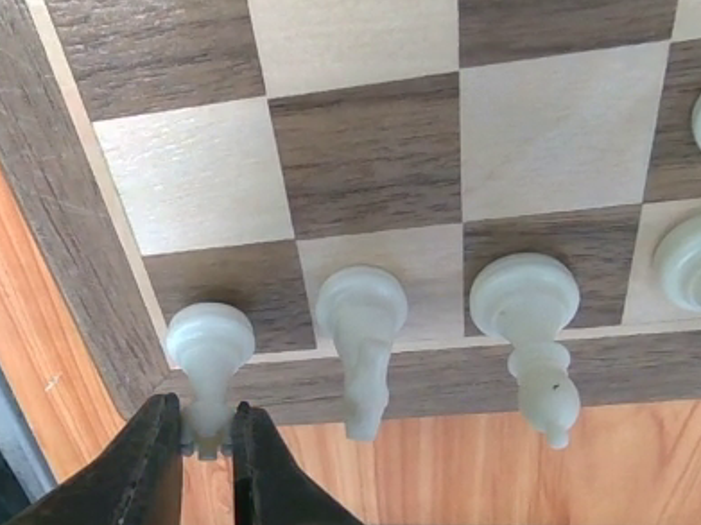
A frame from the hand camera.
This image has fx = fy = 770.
Identify whichever of the spot at pixel (4, 330) and the spot at pixel (251, 452) lies farther from the camera. Return JSON.
Answer:
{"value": "spot at pixel (4, 330)"}
Identify whichever of the spot at pixel (282, 111) and the spot at pixel (644, 269) lies farther from the camera. Return JSON.
Answer:
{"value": "spot at pixel (644, 269)"}
What's the spatial distance between the spot at pixel (282, 111) and the spot at pixel (4, 330)? [cm] Return JSON.
Answer:
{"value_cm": 11.4}
